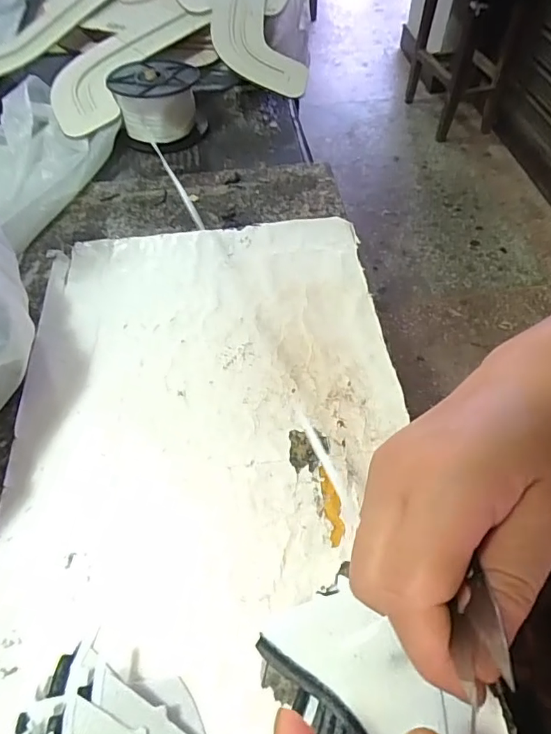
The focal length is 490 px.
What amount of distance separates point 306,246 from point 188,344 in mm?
133

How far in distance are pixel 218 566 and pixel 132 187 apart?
0.366m

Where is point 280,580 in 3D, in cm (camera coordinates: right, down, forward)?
(0.3, 11.4, 26.4)

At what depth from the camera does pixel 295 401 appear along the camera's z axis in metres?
0.328

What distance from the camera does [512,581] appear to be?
0.161 m

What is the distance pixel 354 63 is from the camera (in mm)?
2364

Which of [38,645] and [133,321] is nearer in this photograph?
[38,645]

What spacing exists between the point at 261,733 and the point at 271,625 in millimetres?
44

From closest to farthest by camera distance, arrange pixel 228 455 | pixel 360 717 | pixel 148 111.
pixel 360 717 → pixel 228 455 → pixel 148 111

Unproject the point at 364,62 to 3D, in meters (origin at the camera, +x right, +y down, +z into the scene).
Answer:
(0.434, -1.485, 2.373)

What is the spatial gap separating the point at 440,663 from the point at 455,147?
2059mm

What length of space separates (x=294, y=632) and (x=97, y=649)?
0.098 metres

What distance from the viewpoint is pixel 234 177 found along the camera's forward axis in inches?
18.80

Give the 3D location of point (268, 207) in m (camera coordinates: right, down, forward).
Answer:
(-0.006, -0.146, 0.450)

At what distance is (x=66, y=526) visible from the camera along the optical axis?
11.13 inches

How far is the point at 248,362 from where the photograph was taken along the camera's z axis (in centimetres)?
34.8

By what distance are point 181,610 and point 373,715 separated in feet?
0.342

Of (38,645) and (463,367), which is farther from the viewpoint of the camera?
(463,367)

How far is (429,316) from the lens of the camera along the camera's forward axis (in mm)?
1362

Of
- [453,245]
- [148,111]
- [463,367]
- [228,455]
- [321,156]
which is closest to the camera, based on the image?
[228,455]

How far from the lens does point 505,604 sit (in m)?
0.160

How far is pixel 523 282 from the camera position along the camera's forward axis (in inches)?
56.12

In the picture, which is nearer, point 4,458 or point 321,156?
point 4,458
